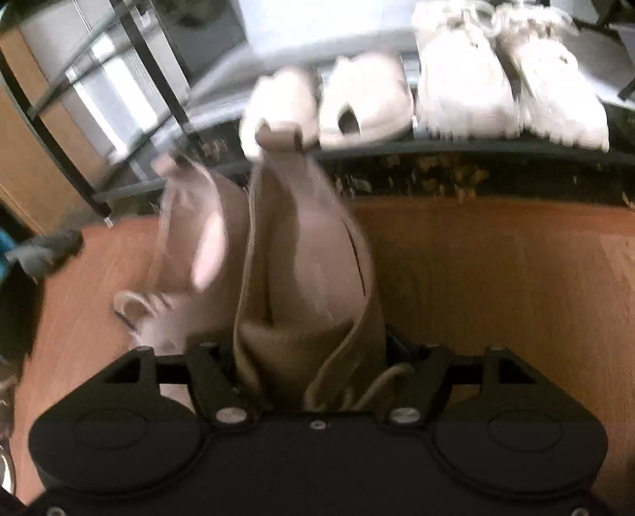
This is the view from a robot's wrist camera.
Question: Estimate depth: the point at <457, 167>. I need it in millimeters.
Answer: 268 millimeters.

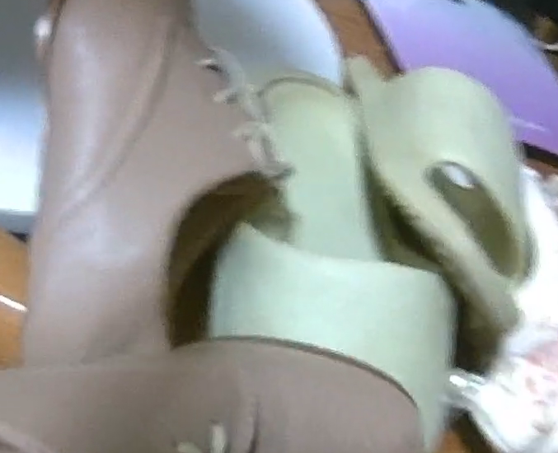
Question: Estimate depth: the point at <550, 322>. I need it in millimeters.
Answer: 274 millimeters.

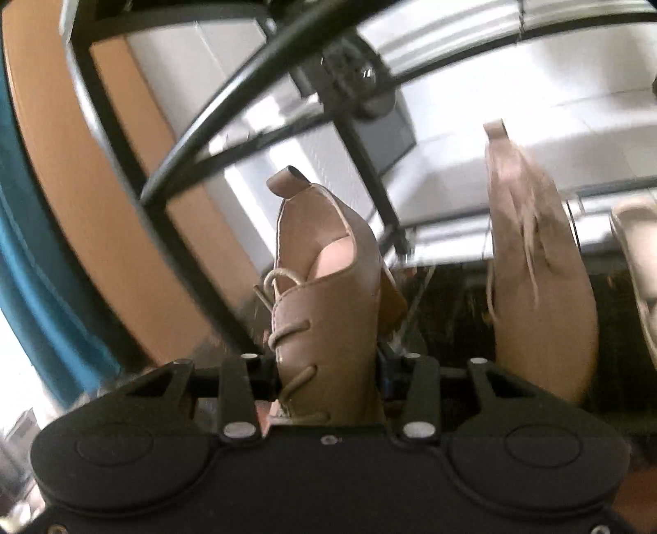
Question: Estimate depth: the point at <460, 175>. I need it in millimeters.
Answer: 695 millimeters.

